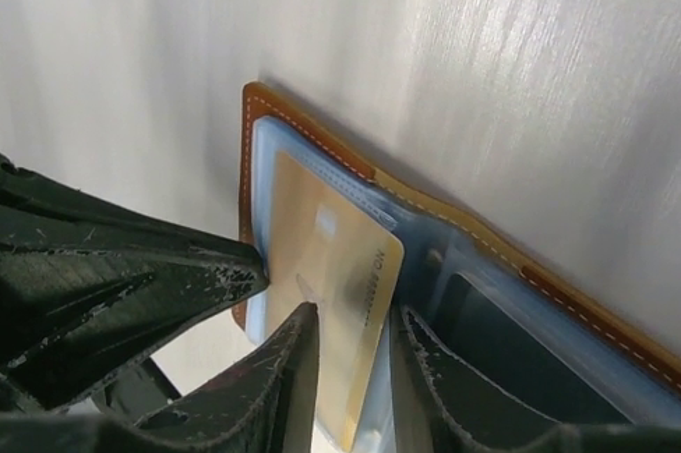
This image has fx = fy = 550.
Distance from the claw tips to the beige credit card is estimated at 0.016 m.
